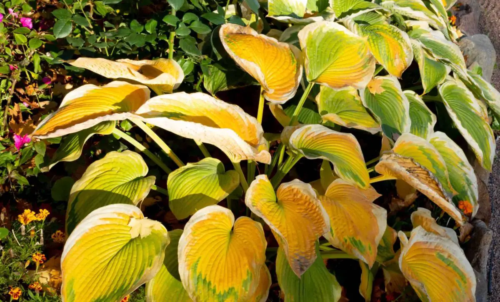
delta depth the green hosta leaf near column 470, row 120 vs the rounded green leaf near column 108, row 185?
Answer: ~320 millimeters
What's the distance from my viewpoint to the green stem near column 142, row 149?
Answer: ~1274 millimeters
From the camera, how far is the gray rock near column 479, row 246?
Answer: ~1333 millimeters
how far away is the variegated hosta leaf near column 209, row 124 from the rounded green leaf near column 108, row 185
Answer: ~230 millimeters
Checking: how far is point column 98, row 193 from my camera right now?
Answer: ~1144 millimeters
The green stem near column 142, row 149 is how far from the gray rock near column 479, row 246?
Answer: ~768 millimeters
Tell me how far into the scene the variegated hosta leaf near column 209, row 124 sits, measured from the camera.
Answer: ~1132 millimeters
